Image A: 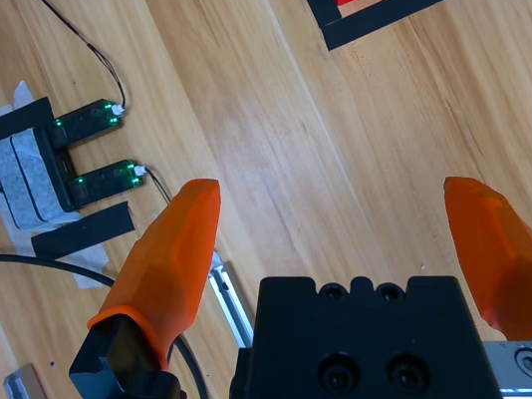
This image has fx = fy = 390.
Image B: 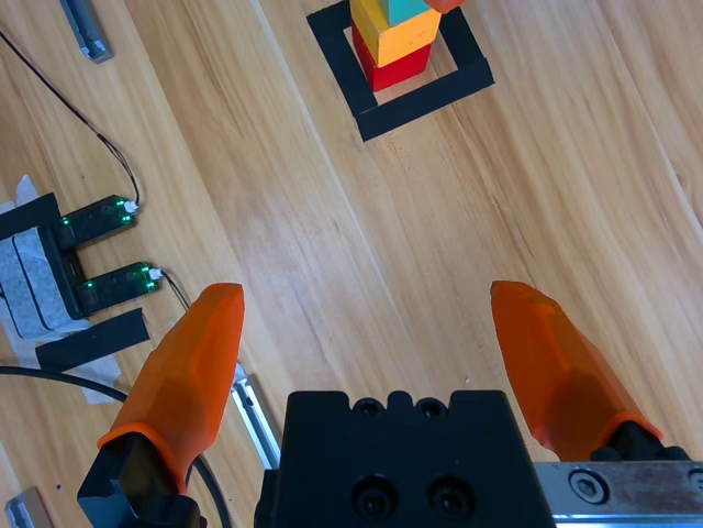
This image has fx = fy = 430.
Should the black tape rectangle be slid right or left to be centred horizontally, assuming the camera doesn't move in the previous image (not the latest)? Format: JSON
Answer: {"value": "right"}
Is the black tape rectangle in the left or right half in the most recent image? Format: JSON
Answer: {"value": "left"}
